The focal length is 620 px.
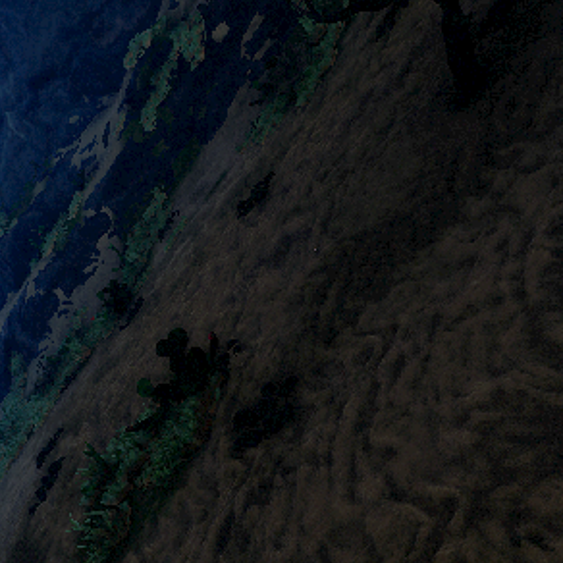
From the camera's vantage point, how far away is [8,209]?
75.3 feet

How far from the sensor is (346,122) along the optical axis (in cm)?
728

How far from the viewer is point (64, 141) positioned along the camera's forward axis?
21.4 meters

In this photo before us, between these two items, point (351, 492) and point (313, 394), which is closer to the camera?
point (351, 492)

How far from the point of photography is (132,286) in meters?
13.7

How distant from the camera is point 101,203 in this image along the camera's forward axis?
17.1 m

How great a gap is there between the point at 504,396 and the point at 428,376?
0.56 meters

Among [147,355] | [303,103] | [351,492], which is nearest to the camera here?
[351,492]

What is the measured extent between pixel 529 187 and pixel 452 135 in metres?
1.40

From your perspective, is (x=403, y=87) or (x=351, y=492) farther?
(x=403, y=87)

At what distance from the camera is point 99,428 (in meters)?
8.72

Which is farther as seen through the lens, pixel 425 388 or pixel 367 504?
pixel 425 388

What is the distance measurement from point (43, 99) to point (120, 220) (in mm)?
8496

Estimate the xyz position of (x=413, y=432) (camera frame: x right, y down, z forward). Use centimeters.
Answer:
(66, 77, 299)

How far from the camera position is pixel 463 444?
263 centimetres

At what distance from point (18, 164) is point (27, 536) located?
17399 mm

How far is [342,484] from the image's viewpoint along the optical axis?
3.20m

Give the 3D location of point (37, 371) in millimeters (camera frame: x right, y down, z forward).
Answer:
(-6903, 2648, 17710)

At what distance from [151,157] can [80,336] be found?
15.7ft

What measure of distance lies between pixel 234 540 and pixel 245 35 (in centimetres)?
1211

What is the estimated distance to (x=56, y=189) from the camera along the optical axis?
20.8 metres

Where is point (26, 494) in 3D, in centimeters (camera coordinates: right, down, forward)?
(-440, 372, 1047)

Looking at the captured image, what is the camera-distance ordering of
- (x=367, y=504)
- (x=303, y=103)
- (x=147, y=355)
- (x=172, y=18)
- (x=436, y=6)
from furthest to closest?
(x=172, y=18), (x=303, y=103), (x=147, y=355), (x=436, y=6), (x=367, y=504)
